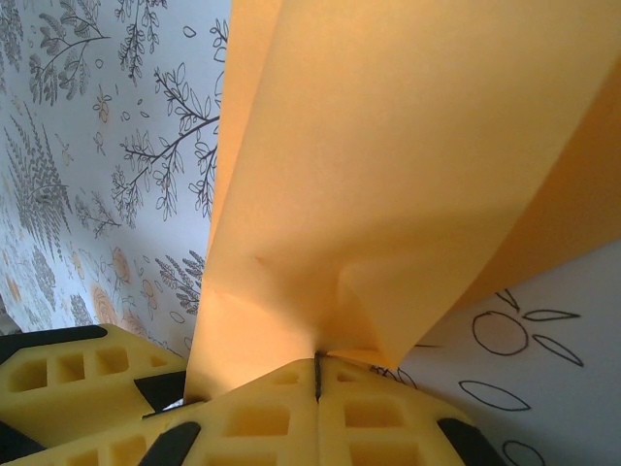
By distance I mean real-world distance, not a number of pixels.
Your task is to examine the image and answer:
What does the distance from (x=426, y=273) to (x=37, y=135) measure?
0.239m

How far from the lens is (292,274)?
0.081m

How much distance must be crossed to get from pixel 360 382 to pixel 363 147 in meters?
0.046

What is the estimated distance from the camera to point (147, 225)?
0.468ft

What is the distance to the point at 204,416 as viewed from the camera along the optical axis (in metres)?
0.064

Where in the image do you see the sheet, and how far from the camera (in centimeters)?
(388, 146), 6.0 centimeters

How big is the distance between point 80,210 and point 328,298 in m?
0.172

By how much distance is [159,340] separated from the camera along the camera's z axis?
16.6 cm

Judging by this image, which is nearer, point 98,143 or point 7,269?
point 98,143

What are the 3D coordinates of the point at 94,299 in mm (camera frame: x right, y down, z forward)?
(-129, 39, 222)

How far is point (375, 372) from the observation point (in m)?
0.082

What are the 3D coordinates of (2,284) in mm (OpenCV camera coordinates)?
(-436, 73, 525)

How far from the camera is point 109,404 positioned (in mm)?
127

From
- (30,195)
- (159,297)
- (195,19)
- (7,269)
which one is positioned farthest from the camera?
(7,269)

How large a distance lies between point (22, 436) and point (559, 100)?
157mm

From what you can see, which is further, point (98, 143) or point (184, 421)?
point (98, 143)

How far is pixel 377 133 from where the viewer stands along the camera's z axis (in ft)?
0.197

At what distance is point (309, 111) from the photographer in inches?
2.60
